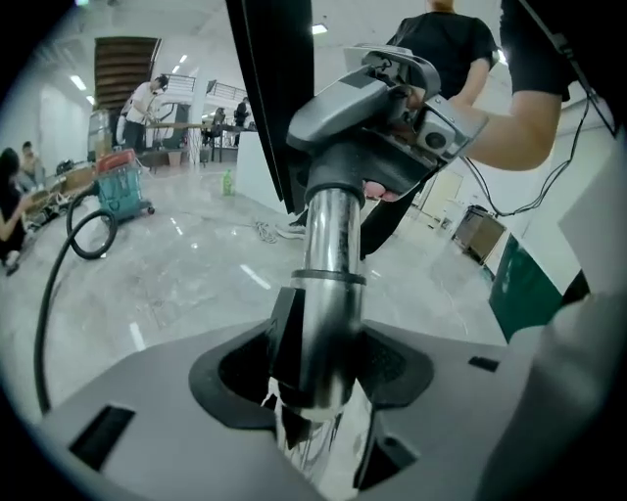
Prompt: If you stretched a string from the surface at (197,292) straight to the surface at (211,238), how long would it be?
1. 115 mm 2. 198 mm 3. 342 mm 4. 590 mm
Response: 3.

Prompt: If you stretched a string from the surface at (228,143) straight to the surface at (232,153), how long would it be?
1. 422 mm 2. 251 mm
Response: 2.

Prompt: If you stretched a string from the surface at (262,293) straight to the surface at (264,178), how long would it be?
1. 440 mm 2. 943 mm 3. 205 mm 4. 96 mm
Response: 2.

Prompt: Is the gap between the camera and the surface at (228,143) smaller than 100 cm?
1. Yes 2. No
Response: 2.

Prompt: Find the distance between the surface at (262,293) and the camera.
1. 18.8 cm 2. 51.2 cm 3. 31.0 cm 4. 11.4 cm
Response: 2.

